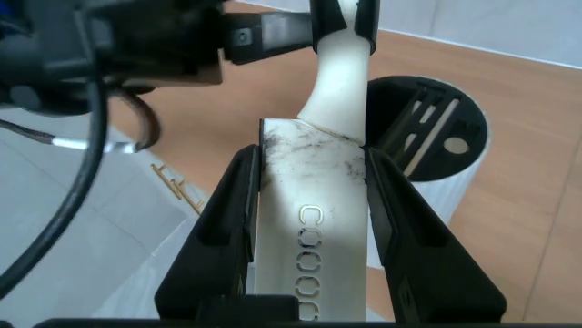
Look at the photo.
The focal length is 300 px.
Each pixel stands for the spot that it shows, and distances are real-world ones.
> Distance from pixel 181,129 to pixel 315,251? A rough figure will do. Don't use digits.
Six hundred one millimetres.
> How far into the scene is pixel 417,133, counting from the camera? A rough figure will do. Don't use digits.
Two hundred seventy-one millimetres.
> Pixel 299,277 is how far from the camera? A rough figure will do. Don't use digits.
One hundred eleven millimetres.
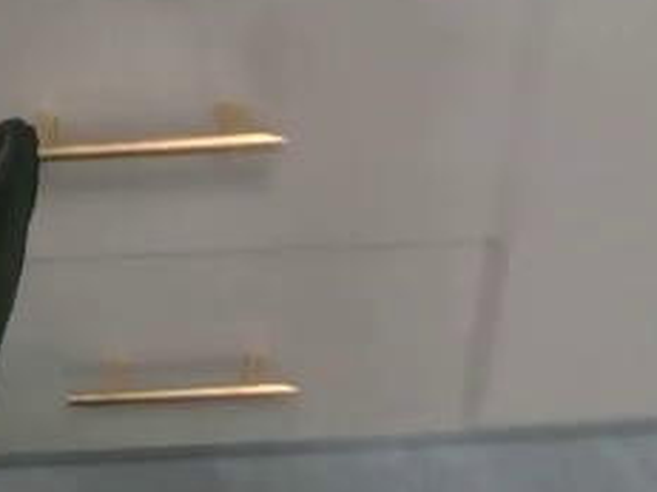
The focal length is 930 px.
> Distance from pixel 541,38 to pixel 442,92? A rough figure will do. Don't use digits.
Fifty-nine millimetres.
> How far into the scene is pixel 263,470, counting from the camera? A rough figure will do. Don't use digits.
Seven hundred eighty-eight millimetres.
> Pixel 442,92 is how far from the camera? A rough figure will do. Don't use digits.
Four hundred eighty-eight millimetres.
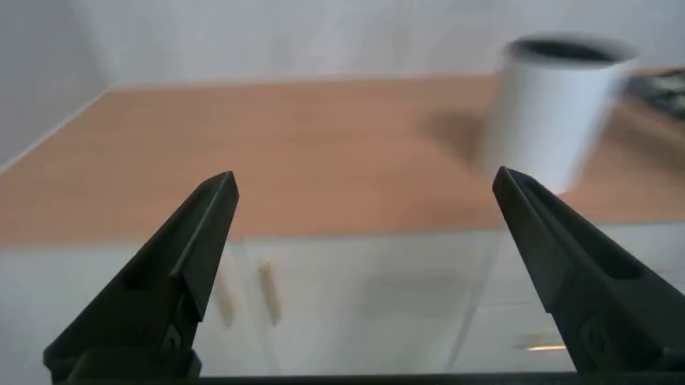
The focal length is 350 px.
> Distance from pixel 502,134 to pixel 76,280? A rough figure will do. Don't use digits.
Six hundred eighty-seven millimetres.
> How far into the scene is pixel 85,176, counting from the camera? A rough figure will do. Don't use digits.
Five hundred ninety millimetres.
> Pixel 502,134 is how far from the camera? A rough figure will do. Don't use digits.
Five hundred six millimetres.
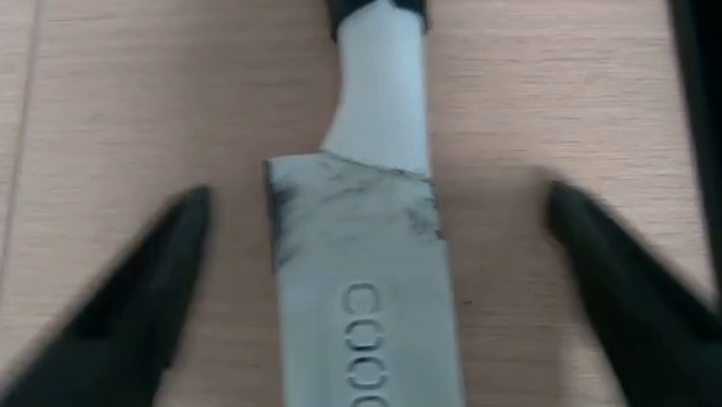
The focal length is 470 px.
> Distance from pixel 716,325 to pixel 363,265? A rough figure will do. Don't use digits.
Sixty-eight millimetres.
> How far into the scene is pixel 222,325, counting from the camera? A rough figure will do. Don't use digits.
One hundred twenty-one millimetres.
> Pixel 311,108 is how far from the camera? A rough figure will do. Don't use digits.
One hundred thirty-five millimetres.
